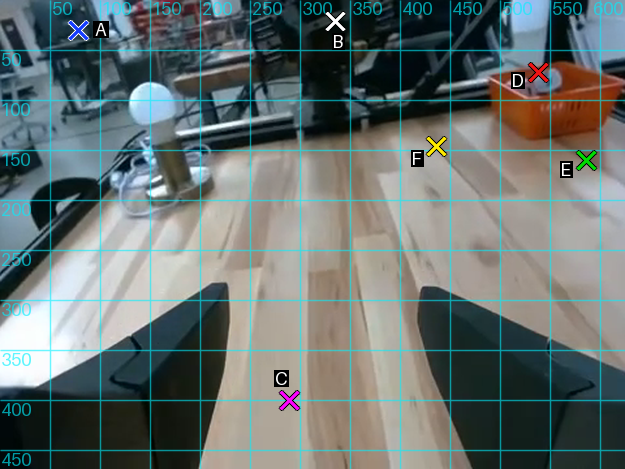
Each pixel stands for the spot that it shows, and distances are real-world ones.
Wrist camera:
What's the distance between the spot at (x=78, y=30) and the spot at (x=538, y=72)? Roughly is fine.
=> 182 inches.
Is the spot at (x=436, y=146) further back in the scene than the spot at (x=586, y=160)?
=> Yes.
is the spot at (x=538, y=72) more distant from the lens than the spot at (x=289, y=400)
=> Yes.
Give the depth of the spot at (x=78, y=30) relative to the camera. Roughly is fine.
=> 157 inches.
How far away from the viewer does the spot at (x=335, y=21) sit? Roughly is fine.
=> 21 inches.
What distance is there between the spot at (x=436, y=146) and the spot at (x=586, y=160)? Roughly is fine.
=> 7 inches.
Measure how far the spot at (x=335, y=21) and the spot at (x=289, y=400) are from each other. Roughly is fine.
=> 18 inches.
